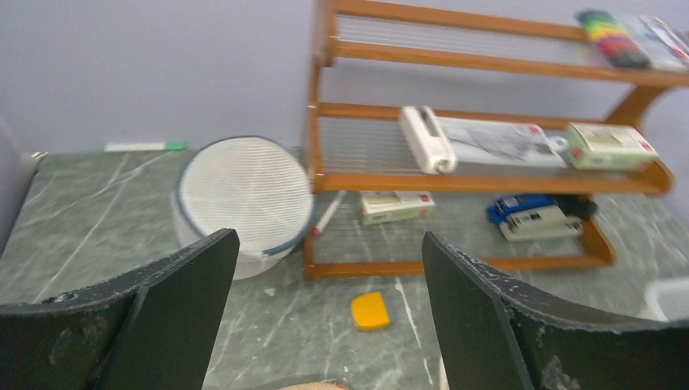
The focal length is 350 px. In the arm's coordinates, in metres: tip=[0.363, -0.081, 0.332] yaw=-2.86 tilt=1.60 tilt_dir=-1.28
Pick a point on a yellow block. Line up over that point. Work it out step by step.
Yellow block: pixel (369, 313)
Where the gripper would land: below the image
Error right in the image ~ 0.080 m
Error up in the image ~ 0.097 m
Image right, in the arm's axes = (cos(yaw), sin(yaw)) = (cos(-2.86), sin(-2.86)) = (-0.961, -0.278)
Image up, in the arm's axes = (-sin(yaw), cos(yaw)) = (0.278, -0.961)
Move = error right * image right + error up * image up = 0.080 * (-0.961, -0.278) + 0.097 * (0.278, -0.961) = (-0.050, -0.115) m
Goal = tip + move = (0.363, -0.081) + (-0.050, -0.115) = (0.313, -0.196) m
Length of the move = sqrt((-0.050)**2 + (-0.115)**2) = 0.125 m
Lined up to begin with (within 0.02 m)? 0.125 >= 0.02, so no
